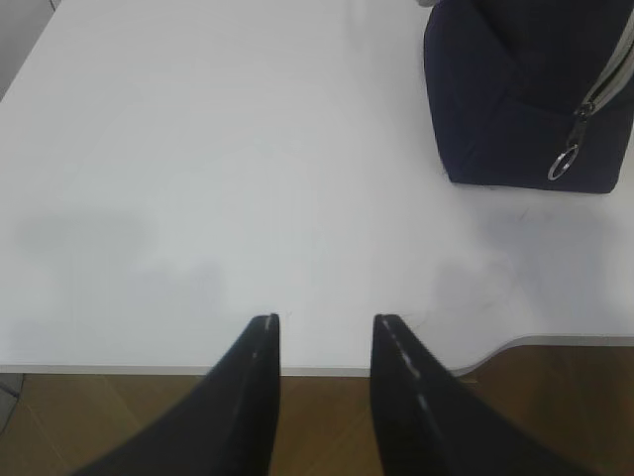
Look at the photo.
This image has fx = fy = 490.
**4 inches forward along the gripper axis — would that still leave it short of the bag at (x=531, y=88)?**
Yep.

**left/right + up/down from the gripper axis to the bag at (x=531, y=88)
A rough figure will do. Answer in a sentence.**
The in-plane displacement between the gripper axis and the bag at (x=531, y=88) amounts to 5 inches right and 2 inches up.

